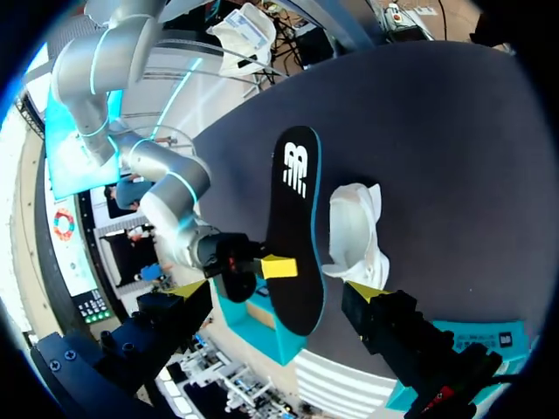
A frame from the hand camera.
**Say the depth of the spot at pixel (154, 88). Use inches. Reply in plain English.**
The spot at pixel (154, 88) sits 95.8 inches from the camera.

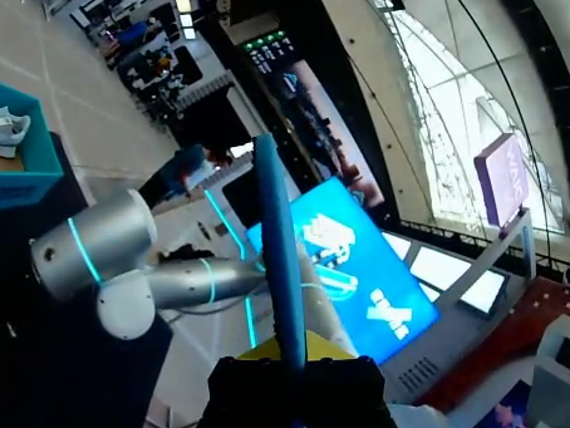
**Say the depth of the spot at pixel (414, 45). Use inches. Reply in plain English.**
The spot at pixel (414, 45) sits 167.7 inches from the camera.

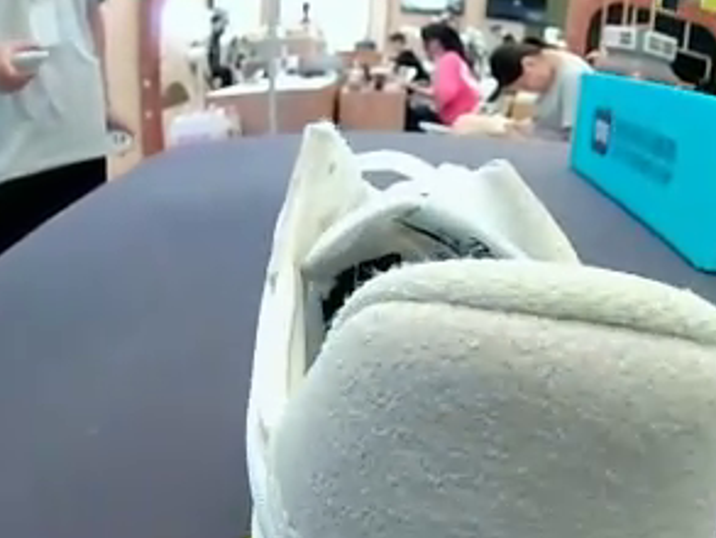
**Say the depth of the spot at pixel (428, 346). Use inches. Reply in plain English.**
The spot at pixel (428, 346) sits 1.7 inches from the camera.

